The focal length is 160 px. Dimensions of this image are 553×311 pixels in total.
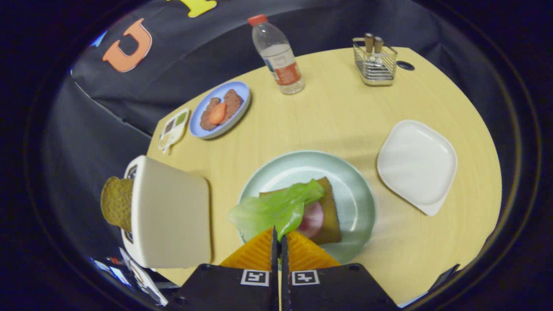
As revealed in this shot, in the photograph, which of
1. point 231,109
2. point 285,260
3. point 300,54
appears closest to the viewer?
point 285,260

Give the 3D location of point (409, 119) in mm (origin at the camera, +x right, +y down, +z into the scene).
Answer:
(254, -83, 217)

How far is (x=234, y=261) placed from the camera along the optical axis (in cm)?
7.9

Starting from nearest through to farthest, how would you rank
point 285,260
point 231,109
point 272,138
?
point 285,260
point 272,138
point 231,109

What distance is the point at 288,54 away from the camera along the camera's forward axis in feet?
0.800

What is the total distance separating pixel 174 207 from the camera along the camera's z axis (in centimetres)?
20.2

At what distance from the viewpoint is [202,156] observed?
0.370 meters

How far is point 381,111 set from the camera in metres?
0.249

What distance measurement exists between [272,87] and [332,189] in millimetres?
334

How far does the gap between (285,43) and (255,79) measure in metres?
0.243

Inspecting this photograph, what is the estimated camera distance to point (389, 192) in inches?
7.24

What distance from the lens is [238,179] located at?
0.976ft

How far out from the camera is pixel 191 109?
500 millimetres

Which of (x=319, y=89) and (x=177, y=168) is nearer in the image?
(x=319, y=89)

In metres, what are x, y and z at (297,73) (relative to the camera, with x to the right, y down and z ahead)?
(0.043, -0.200, 0.295)

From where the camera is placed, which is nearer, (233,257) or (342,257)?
(233,257)

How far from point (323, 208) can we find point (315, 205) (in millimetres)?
12

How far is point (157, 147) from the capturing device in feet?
1.681

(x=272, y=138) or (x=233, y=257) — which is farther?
(x=272, y=138)

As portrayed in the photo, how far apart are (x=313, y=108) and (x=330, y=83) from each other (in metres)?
0.100

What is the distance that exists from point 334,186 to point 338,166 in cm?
3.5

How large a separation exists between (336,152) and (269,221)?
170 mm

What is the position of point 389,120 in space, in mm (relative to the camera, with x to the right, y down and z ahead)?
(210, -77, 235)
